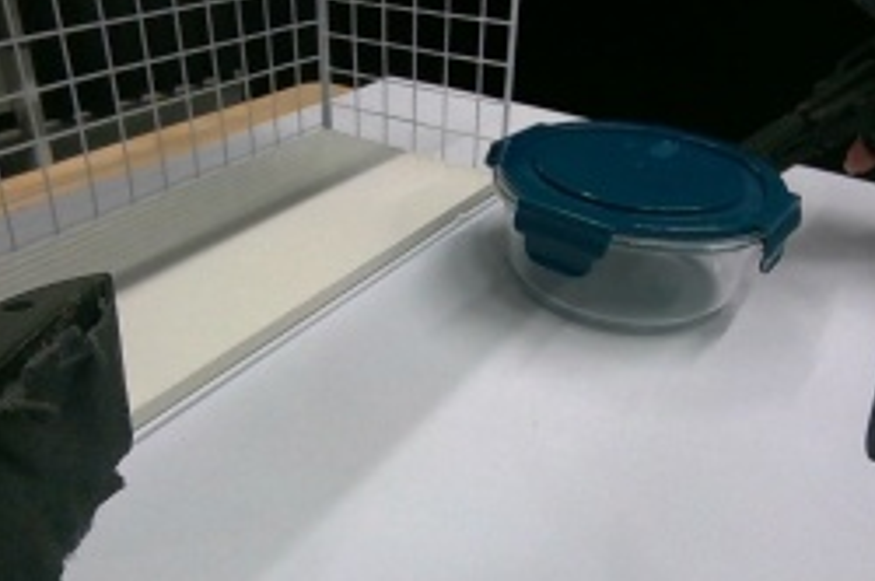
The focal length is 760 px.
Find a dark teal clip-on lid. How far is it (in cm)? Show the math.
Pixel: (610, 183)
Edges: (512, 199), (796, 199)
Size in pixels = 796 - 512 = 284 px
Actual size ≈ 14.4 cm
Depth = focal length × actual size / size in pixels = 760 × 14.4 / 284 = 38.5 cm
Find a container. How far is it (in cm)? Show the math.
Pixel: (652, 215)
Edges: (509, 225), (796, 225)
Size in pixels = 796 - 509 = 287 px
Actual size ≈ 14.1 cm
Depth = focal length × actual size / size in pixels = 760 × 14.1 / 287 = 37.3 cm
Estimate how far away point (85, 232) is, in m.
0.426
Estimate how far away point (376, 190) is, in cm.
49.0
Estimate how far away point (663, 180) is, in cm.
38.7
